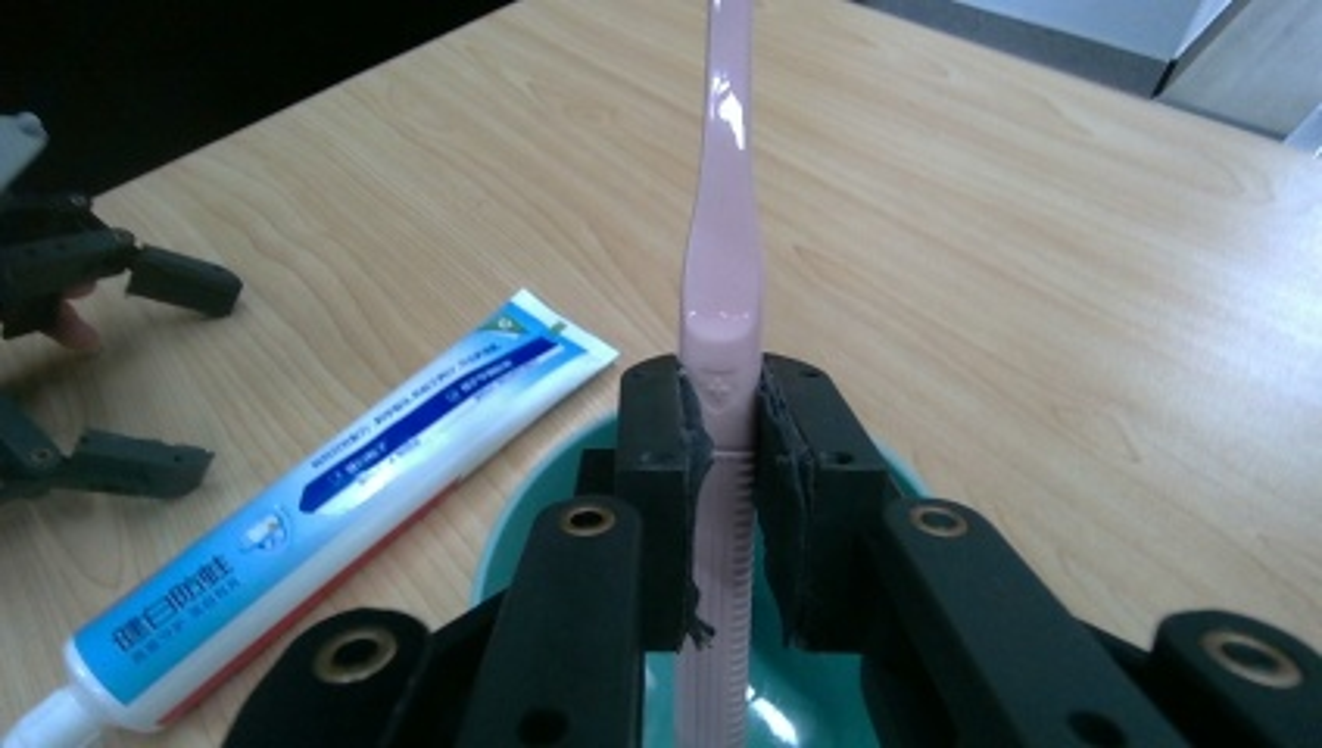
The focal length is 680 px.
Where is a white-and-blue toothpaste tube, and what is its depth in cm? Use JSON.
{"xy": [216, 603], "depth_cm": 19.7}
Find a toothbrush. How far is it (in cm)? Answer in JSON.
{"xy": [721, 391], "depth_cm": 9.1}
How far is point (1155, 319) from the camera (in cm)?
26.7
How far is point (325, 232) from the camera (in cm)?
34.6
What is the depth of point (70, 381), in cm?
29.9
